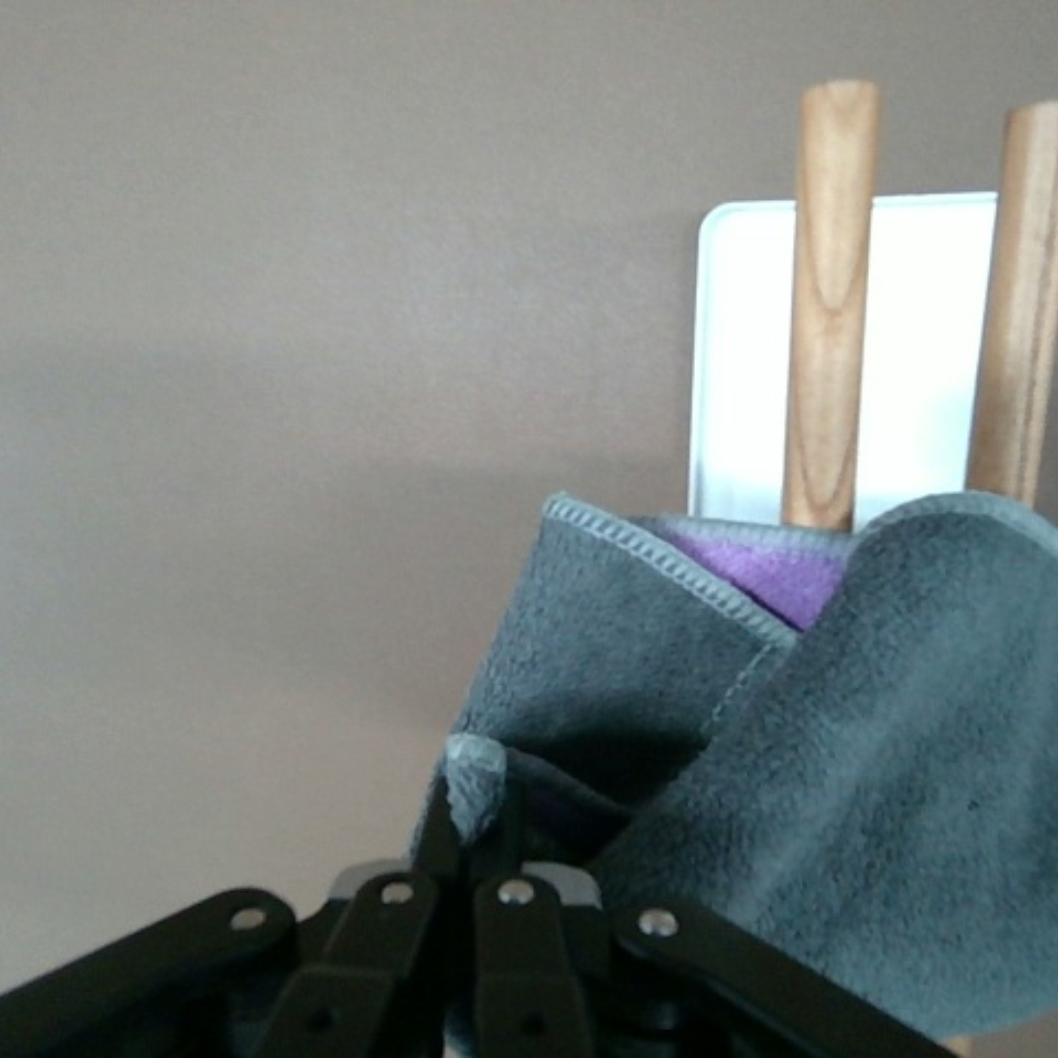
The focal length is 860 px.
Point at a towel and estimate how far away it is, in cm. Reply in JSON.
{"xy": [922, 772], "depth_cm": 16.9}
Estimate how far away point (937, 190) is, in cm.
26.9
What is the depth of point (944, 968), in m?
0.175
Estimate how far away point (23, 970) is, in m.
0.453
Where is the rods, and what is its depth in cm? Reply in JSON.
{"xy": [832, 289], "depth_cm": 16.5}
